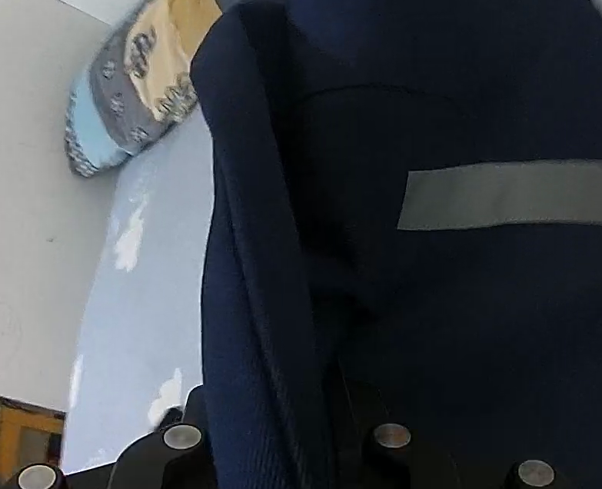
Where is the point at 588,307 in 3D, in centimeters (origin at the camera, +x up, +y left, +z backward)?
(-2.4, -10.2, -14.4)

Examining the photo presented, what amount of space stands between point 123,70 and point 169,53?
0.435 ft

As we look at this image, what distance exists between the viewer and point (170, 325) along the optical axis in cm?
63.5

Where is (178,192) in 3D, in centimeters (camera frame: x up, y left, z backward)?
(8.3, 19.7, -74.2)

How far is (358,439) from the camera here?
81 mm

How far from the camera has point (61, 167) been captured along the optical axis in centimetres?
101.7

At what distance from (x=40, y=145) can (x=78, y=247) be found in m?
0.270

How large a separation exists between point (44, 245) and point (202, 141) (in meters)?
0.496

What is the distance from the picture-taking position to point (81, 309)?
962mm

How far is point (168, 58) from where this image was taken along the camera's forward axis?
0.724 m

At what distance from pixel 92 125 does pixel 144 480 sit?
3.166 feet

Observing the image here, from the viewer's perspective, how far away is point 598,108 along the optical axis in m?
0.180

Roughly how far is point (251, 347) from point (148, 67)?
78.9cm

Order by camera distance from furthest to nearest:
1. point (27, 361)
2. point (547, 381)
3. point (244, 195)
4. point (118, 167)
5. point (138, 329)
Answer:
1. point (118, 167)
2. point (27, 361)
3. point (138, 329)
4. point (547, 381)
5. point (244, 195)

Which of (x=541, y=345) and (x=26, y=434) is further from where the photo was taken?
(x=26, y=434)

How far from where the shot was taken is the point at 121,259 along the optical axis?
0.876m

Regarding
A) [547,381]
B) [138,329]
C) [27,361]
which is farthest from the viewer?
[27,361]

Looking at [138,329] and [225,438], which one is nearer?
[225,438]

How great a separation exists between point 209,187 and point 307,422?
608 mm

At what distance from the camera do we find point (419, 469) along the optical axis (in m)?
0.069

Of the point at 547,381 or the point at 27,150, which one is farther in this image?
the point at 27,150

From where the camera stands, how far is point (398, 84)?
0.525 ft

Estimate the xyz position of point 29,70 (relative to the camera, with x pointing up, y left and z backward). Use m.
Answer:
(0.444, 0.699, -1.010)
